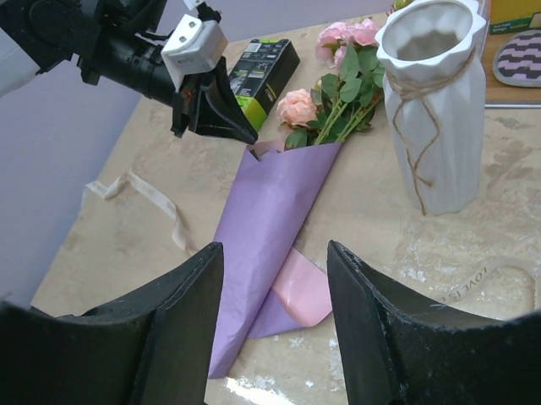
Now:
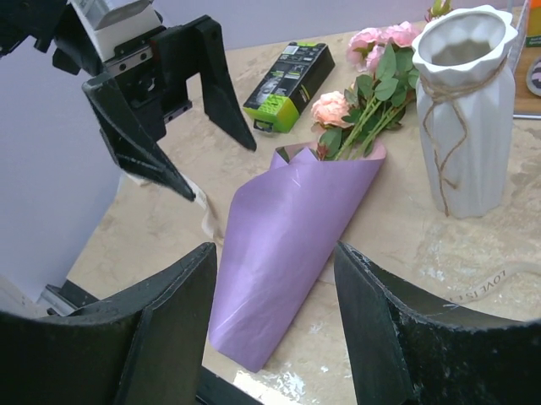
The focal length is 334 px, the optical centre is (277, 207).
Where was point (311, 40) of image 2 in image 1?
[274, 36]
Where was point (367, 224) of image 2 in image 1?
[343, 226]
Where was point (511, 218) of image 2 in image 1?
[488, 212]
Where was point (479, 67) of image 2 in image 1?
[448, 61]
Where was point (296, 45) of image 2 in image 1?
[258, 43]
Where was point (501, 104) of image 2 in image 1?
[472, 98]
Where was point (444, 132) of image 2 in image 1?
[415, 131]
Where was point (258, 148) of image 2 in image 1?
[226, 153]
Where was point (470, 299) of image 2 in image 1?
[453, 299]
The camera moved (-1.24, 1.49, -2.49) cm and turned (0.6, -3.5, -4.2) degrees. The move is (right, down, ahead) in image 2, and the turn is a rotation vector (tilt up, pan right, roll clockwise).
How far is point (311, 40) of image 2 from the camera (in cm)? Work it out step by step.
In image 1: (274, 36)
Lens distortion: small
With the camera's turn undone = (274, 36) rotated by (-0.6, 3.5, 4.2) degrees = (307, 41)
Disparity in x = 307 − 311 = -4 px, too small to triangulate
Estimated depth ≈ 75.3 cm
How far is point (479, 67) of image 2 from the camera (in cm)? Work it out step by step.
In image 1: (448, 61)
Lens distortion: small
With the camera's turn undone = (448, 61) rotated by (-0.6, 3.5, 4.2) degrees = (484, 74)
Disparity in y = 74 − 67 = 7 px, too small to triangulate
Estimated depth ≈ 23.7 cm
